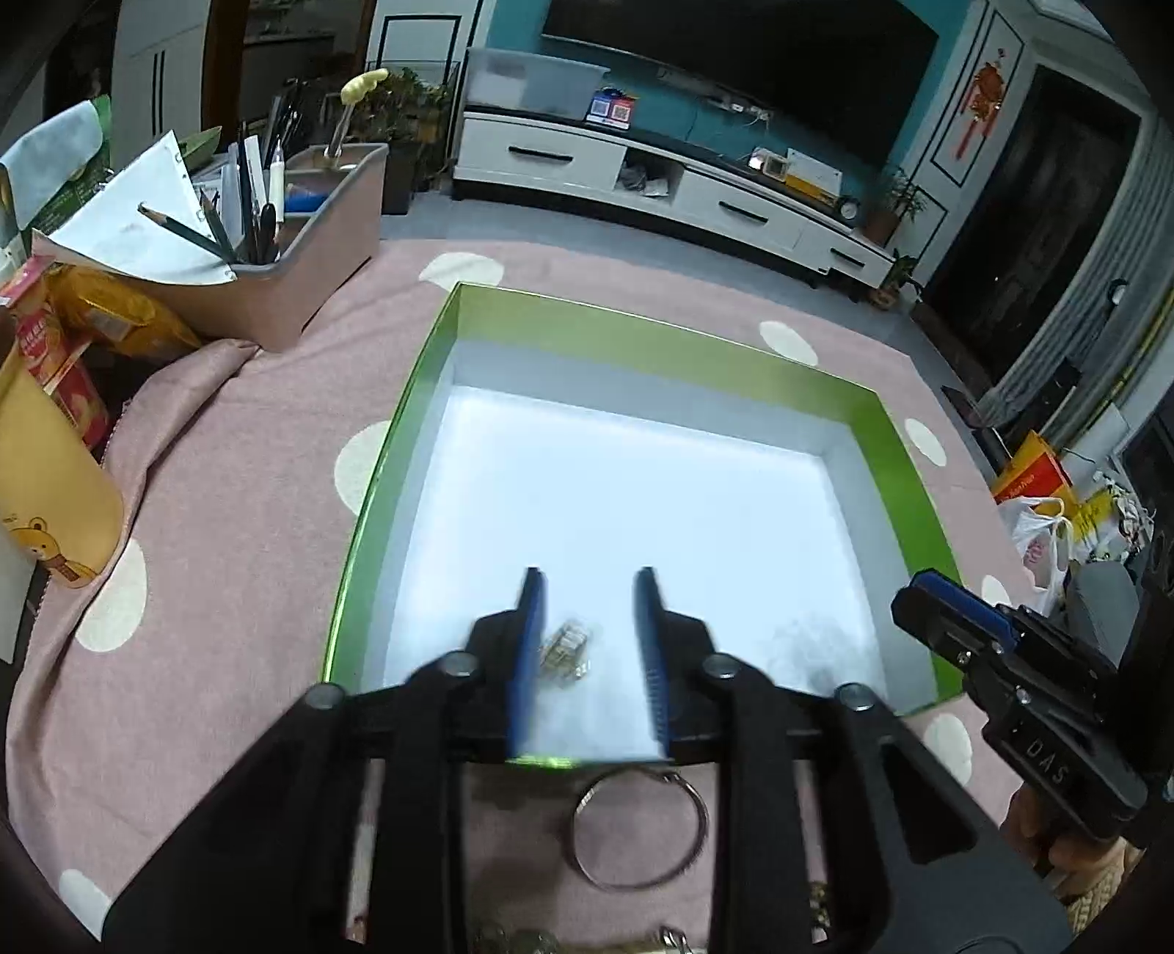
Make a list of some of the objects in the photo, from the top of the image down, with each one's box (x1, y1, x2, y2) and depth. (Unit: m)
- white tv cabinet: [453, 106, 894, 288], 1.299 m
- black pen: [258, 203, 277, 265], 0.211 m
- green and white box: [324, 285, 960, 761], 0.270 m
- small metal jewelry piece: [540, 619, 590, 682], 0.171 m

